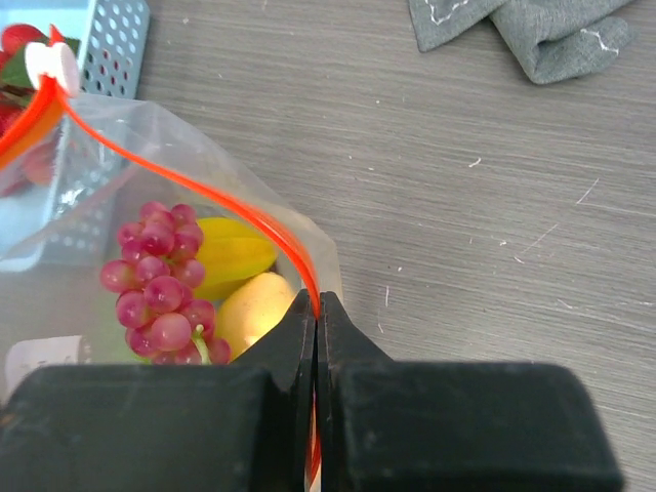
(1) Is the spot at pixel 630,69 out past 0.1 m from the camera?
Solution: yep
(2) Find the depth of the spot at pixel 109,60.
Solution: about 0.341 m
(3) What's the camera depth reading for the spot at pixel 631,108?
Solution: about 0.334 m
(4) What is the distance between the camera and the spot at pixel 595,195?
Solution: about 0.326 m
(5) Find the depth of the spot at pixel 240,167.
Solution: about 0.366 m
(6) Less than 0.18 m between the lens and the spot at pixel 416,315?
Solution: nope
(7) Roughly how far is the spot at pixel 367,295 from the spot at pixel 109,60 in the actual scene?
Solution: about 0.297 m
